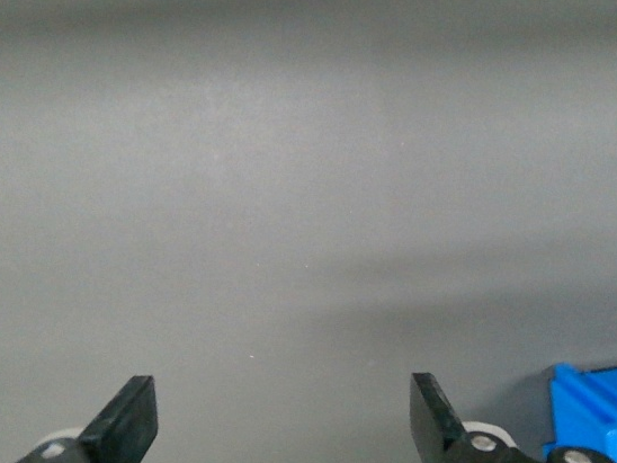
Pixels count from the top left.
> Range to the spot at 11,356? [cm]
about 58.2 cm
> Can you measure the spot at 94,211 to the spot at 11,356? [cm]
about 23.2 cm
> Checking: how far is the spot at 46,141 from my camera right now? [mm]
about 546 mm
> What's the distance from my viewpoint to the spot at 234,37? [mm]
about 529 mm
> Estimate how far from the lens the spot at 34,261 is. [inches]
about 22.3 in
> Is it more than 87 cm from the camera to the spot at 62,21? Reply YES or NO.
NO
